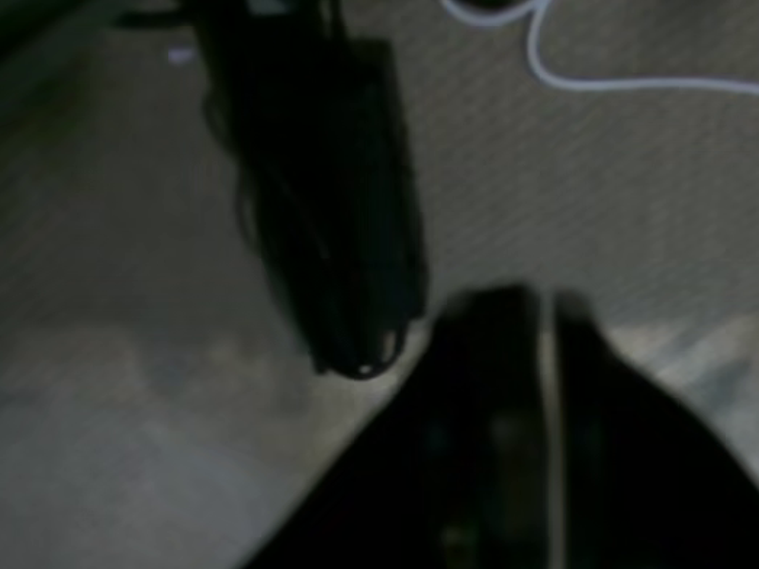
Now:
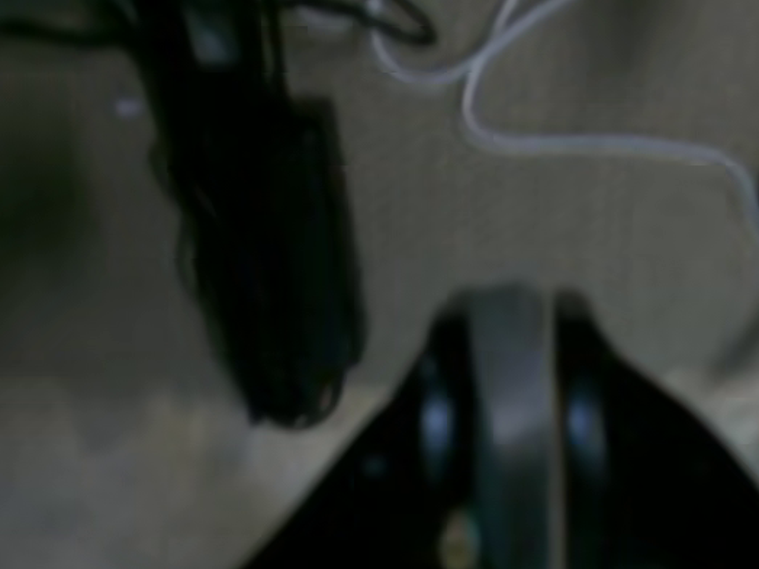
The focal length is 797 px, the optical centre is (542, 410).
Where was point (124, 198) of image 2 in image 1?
[176, 147]
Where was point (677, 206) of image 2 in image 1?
[752, 148]
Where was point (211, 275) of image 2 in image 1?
[271, 230]
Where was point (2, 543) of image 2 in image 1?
[80, 479]
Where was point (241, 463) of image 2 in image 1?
[306, 406]
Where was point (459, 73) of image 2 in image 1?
[523, 11]
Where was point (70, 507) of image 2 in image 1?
[142, 446]
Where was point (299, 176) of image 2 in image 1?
[359, 131]
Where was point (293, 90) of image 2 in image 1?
[349, 37]
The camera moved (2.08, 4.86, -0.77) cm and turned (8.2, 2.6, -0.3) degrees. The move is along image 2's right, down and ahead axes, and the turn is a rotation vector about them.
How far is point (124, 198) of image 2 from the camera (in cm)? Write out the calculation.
In image 1: (176, 147)
Lens distortion: small
Corrected for the turn = (176, 147) rotated by (-8.2, -2.6, 0.3) degrees = (147, 262)
Disparity in y = 262 - 198 = 64 px
Pixels from centre = 262 - 410 = -148 px
Depth = (focal length * move down - pixels from centre * move ahead) / disparity = (797 * 4.86 - (-148) * (-0.77)) / 64 = (3873.42 - 113.96) / 64 = 3759.46 / 64 = 58.7 cm
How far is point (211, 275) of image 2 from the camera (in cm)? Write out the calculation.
In image 1: (271, 230)
Lens distortion: small
Corrected for the turn = (271, 230) rotated by (-8.2, -2.6, 0.3) degrees = (237, 343)
Disparity in y = 343 - 275 = 68 px
Pixels from centre = 343 - 410 = -67 px
Depth = (focal length * move down - pixels from centre * move ahead) / disparity = (797 * 4.86 - (-67) * (-0.77)) / 68 = (3873.42 - 51.59) / 68 = 3821.83 / 68 = 56.2 cm
